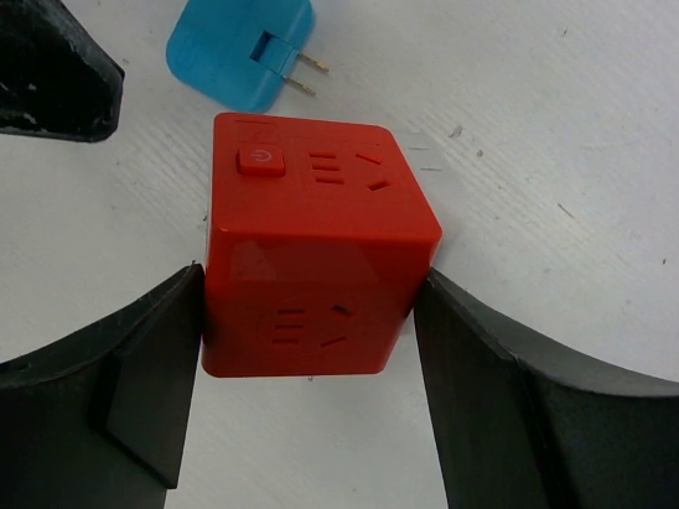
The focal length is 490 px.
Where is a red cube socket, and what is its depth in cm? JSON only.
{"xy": [325, 233], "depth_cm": 11.6}
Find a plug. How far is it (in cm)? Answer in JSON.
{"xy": [245, 25], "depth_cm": 22.4}
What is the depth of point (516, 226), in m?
0.232
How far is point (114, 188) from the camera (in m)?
0.257
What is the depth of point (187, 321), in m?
0.124
